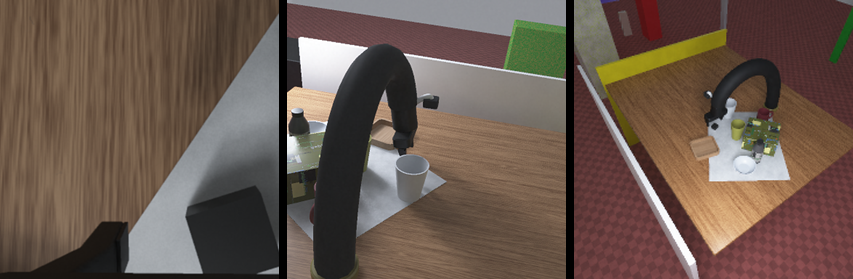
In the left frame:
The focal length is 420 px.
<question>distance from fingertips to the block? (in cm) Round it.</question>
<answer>2</answer>
